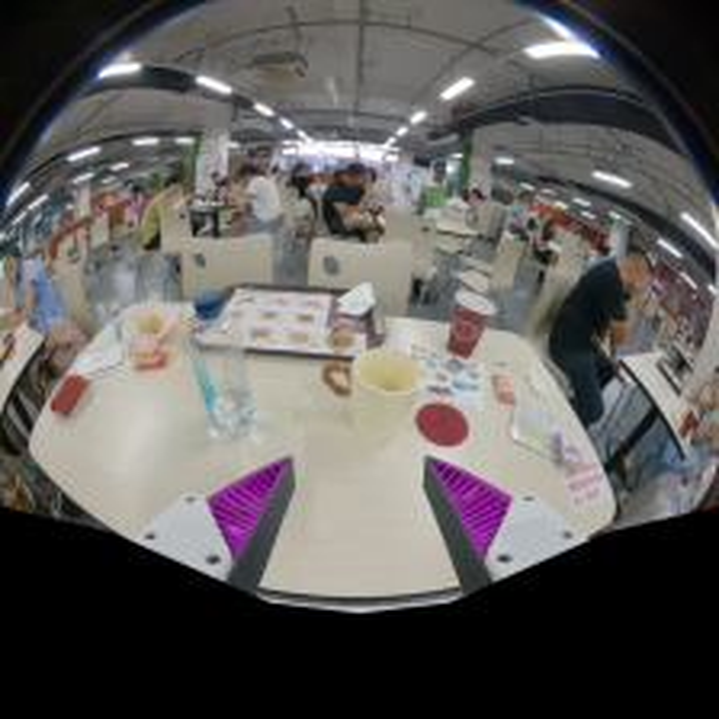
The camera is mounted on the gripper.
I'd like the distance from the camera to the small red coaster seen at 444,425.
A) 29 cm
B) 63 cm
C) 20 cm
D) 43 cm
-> D
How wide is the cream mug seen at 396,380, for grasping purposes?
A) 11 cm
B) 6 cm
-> A
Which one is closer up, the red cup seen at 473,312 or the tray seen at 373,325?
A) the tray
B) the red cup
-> B
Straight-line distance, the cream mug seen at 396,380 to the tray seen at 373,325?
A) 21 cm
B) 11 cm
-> A
